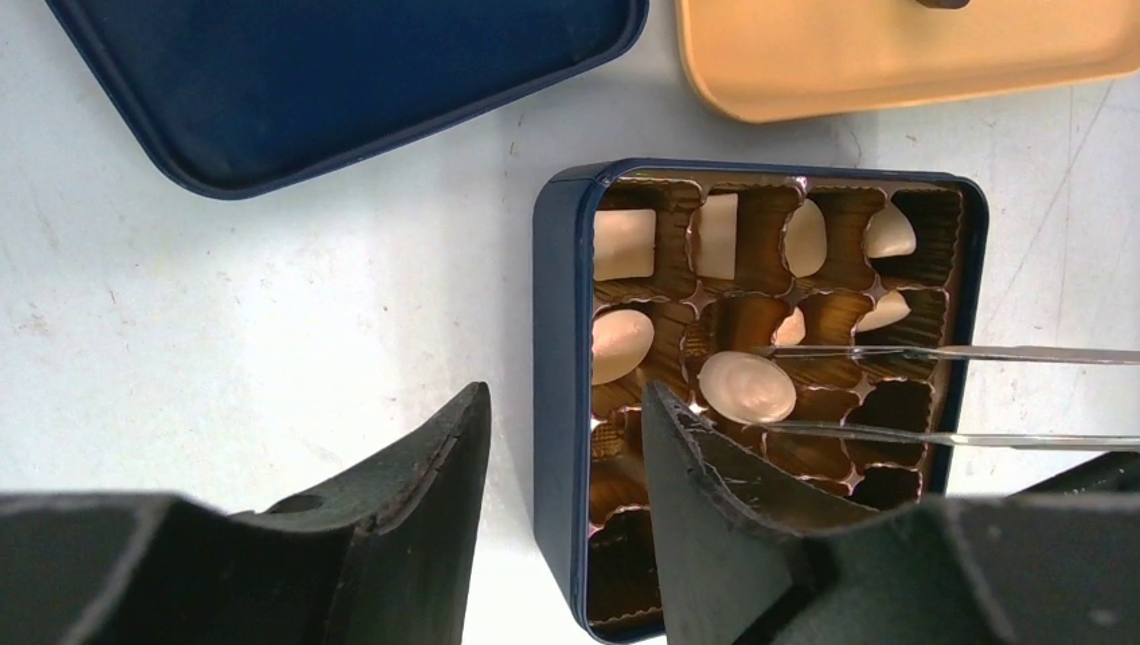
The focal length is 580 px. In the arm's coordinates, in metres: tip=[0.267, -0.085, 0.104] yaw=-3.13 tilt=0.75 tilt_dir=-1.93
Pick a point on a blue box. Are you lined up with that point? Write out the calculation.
Blue box: pixel (580, 187)
Going straight down, the gripper lands at: (492, 324)
Error right in the picture ≈ 0.022 m
Error up in the picture ≈ 0.054 m
Picture right, in the arm's axes = (cos(yaw), sin(yaw)) = (cos(-3.13), sin(-3.13)) = (-1.000, -0.012)
Picture up, in the arm's axes = (-sin(yaw), cos(yaw)) = (0.012, -1.000)
Move = error right × picture right + error up × picture up = 0.022 × (-1.000, -0.012) + 0.054 × (0.012, -1.000) = (-0.021, -0.054) m
New position = tip + move = (0.267, -0.085) + (-0.021, -0.054) = (0.246, -0.139) m
Length of the move = √((-0.021)² + (-0.054)²) = 0.058 m
Lined up (within 0.02 m)? 0.058 ≥ 0.02, so no
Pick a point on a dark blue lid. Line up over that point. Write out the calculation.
Dark blue lid: pixel (266, 90)
Going straight down, the gripper lands at: (492, 324)
Error right in the picture ≈ -0.077 m
Error up in the picture ≈ 0.088 m
Picture right, in the arm's axes = (cos(yaw), sin(yaw)) = (cos(-3.13), sin(-3.13)) = (-1.000, -0.012)
Picture up, in the arm's axes = (-sin(yaw), cos(yaw)) = (0.012, -1.000)
Move = error right × picture right + error up × picture up = -0.077 × (-1.000, -0.012) + 0.088 × (0.012, -1.000) = (0.078, -0.087) m
New position = tip + move = (0.267, -0.085) + (0.078, -0.087) = (0.345, -0.172) m
Length of the move = √(0.078² + (-0.087)²) = 0.117 m
Lined up to begin with (within 0.02 m)? 0.117 ≥ 0.02, so no
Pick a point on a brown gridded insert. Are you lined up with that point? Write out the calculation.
Brown gridded insert: pixel (861, 399)
Going straight down, the gripper lands at: (492, 324)
Error right in the picture ≈ 0.152 m
Error up in the picture ≈ -0.035 m
Picture right, in the arm's axes = (cos(yaw), sin(yaw)) = (cos(-3.13), sin(-3.13)) = (-1.000, -0.012)
Picture up, in the arm's axes = (-sin(yaw), cos(yaw)) = (0.012, -1.000)
Move = error right × picture right + error up × picture up = 0.152 × (-1.000, -0.012) + (-0.035) × (0.012, -1.000) = (-0.152, 0.033) m
New position = tip + move = (0.267, -0.085) + (-0.152, 0.033) = (0.115, -0.052) m
Length of the move = √((-0.152)² + 0.033²) = 0.156 m
Lined up (within 0.02 m)? 0.156 ≥ 0.02, so no
